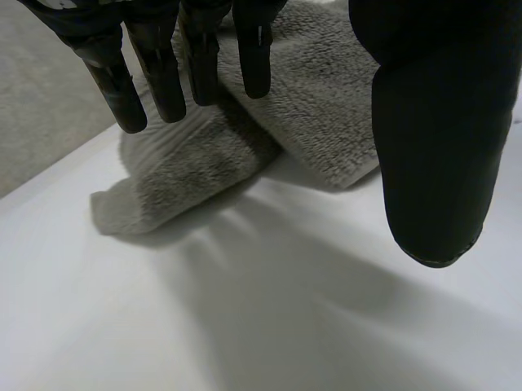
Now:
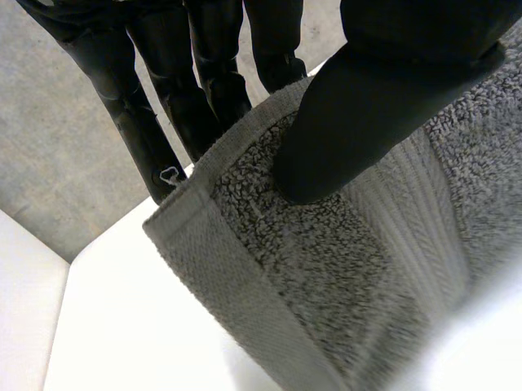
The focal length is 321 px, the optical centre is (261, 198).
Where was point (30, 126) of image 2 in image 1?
out of view
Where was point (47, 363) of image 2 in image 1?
out of view
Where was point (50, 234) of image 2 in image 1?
out of view
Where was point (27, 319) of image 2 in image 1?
out of view
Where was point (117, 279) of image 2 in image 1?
out of view
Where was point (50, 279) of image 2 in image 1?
out of view
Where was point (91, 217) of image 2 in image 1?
out of view
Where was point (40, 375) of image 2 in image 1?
out of view
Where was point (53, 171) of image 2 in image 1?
out of view
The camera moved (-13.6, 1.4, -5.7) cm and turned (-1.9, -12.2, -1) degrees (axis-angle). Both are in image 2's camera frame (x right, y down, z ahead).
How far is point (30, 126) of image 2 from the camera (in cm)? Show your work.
In image 1: out of view, so can't triangulate
Estimated depth ≈ 60.2 cm
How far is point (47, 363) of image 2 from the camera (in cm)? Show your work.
In image 1: out of view, so can't triangulate
Estimated depth ≈ 42.4 cm
